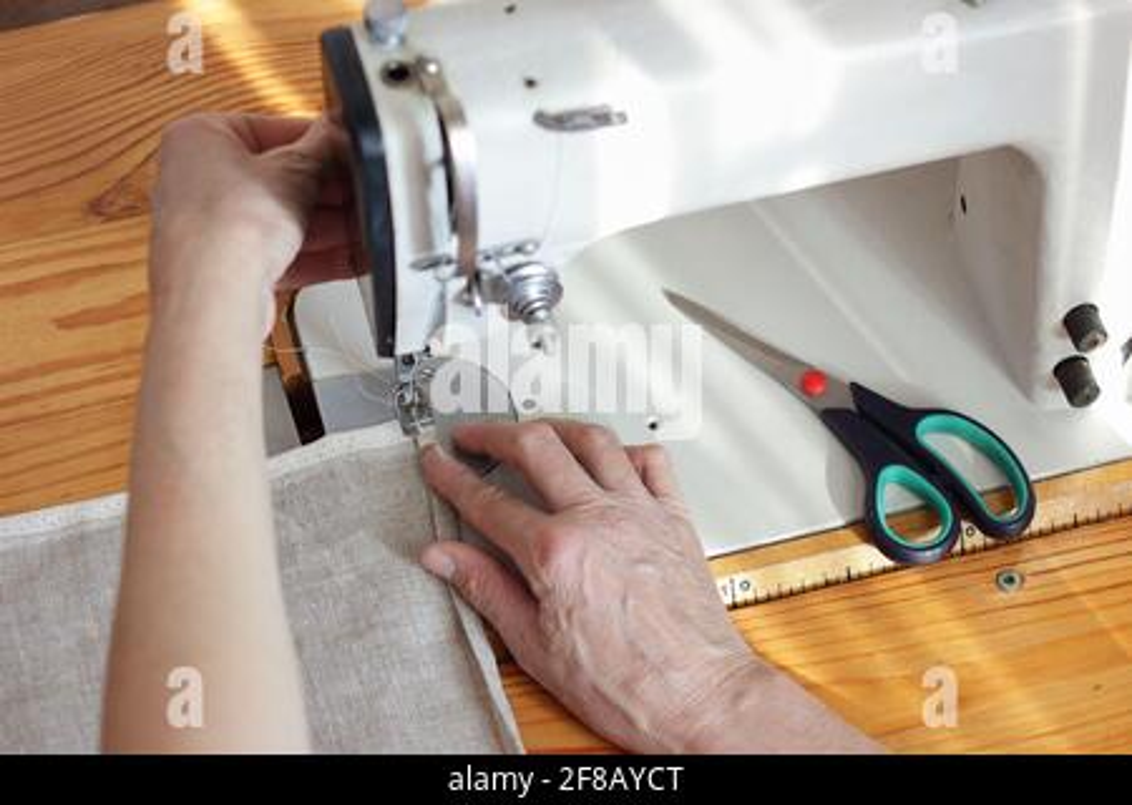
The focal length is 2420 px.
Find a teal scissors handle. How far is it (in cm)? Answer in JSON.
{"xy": [942, 469], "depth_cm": 115.5}
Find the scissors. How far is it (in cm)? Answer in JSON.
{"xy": [891, 446], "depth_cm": 116.9}
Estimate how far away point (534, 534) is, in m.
1.078
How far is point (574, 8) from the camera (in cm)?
102.1
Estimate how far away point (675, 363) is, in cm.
121.1
